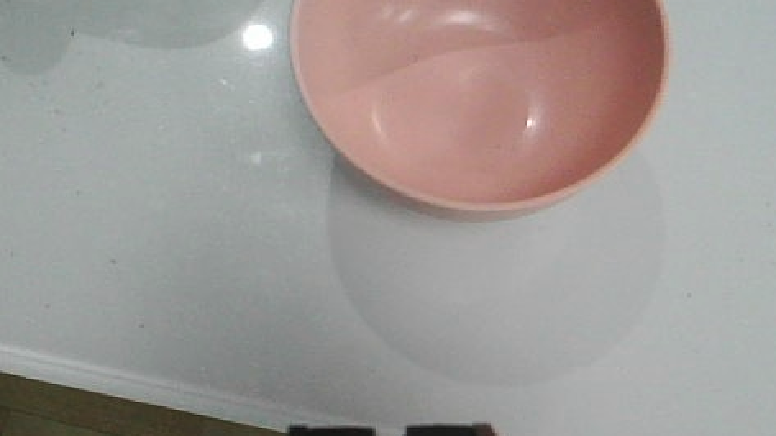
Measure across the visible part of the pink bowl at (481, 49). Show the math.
True span ≈ 13.5 cm
Edge pixels: (292, 53), (666, 53)
Span in pixels = 666 - 292 = 374 px
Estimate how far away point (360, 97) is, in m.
0.326
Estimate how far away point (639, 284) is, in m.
0.326
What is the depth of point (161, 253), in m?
0.325
